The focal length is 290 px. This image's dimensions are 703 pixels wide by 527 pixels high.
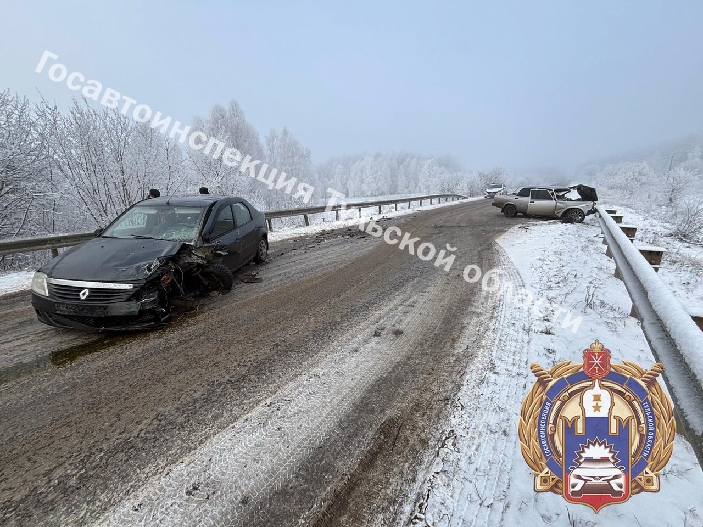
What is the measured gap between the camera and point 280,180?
35.8m

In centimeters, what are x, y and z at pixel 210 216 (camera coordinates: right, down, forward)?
(-234, -78, 486)

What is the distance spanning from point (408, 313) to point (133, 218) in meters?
4.55

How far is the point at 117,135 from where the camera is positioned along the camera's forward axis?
39.1 ft

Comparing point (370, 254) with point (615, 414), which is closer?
point (615, 414)

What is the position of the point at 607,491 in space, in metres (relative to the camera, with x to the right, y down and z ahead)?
(1.30, 1.16, 1.48)

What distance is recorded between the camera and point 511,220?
13.5 m

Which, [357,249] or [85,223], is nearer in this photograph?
[357,249]

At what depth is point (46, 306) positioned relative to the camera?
320cm

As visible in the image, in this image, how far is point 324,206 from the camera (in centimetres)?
1454

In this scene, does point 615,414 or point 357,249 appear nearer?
point 615,414

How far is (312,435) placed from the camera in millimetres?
2061

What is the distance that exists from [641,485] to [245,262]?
5740mm

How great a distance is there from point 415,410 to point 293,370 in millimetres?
1162

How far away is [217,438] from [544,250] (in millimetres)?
8000

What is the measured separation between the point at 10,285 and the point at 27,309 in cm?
207

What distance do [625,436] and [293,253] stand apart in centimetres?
703

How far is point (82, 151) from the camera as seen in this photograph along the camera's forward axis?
36.6ft

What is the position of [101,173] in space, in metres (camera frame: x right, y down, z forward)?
(-9.76, -3.53, 11.44)

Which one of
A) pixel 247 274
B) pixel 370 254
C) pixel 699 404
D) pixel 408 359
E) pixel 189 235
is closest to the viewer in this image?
pixel 699 404

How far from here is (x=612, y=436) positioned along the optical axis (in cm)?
146

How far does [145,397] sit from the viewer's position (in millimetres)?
2418

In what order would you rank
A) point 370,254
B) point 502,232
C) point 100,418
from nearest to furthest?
1. point 100,418
2. point 370,254
3. point 502,232
